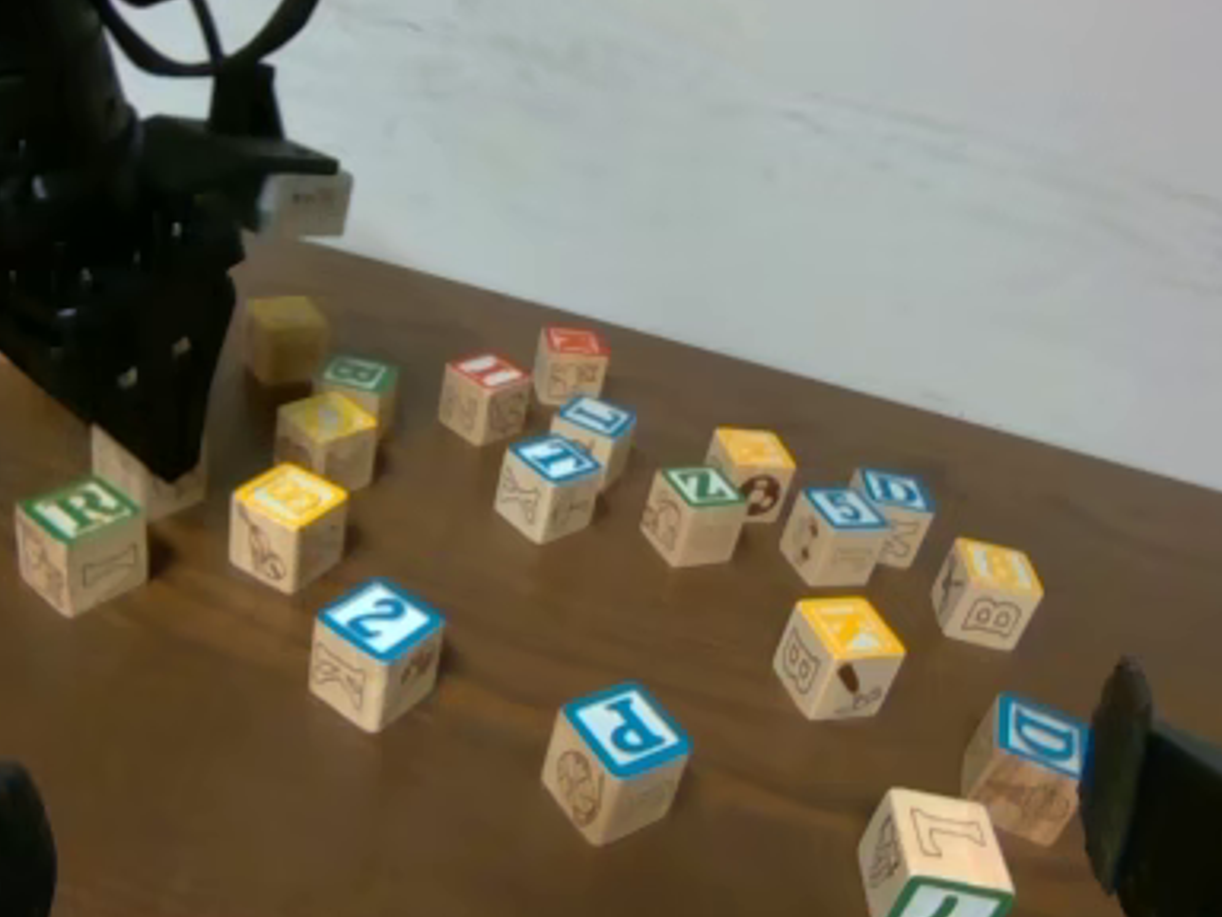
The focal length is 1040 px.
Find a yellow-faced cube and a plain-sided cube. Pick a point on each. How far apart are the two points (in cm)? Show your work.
Yellow-faced cube: at (988, 584), depth ≈ 40.7 cm
Plain-sided cube: at (930, 864), depth ≈ 27.9 cm
Offset in the image plane ≈ 9.2 cm
Depth offset = 40.7 - 27.9 = 12.8 cm
Total distance = √(offset in the image plane² + depth offset²) = √(9.2² + 12.8²) = 15.8 cm
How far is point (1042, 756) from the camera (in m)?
0.323
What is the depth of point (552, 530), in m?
0.421
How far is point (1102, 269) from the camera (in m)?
0.546
